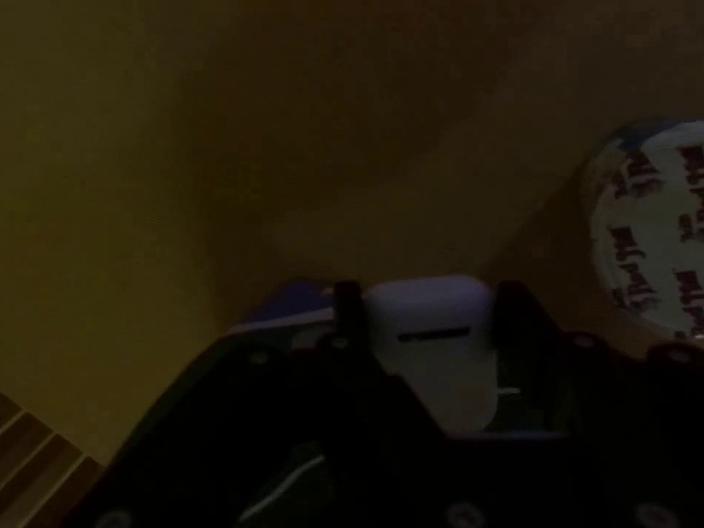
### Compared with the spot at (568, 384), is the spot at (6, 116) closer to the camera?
no

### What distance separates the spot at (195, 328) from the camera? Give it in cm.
37.9 cm

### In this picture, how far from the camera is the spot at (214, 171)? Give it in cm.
33.4 cm

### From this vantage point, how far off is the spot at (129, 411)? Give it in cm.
41.5 cm

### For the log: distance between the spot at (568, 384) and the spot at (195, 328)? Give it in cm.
31.0 cm

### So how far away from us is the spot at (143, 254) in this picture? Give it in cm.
36.4 cm

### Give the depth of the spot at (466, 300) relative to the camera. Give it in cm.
16.2 cm

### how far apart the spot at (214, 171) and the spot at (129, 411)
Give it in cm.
21.1 cm

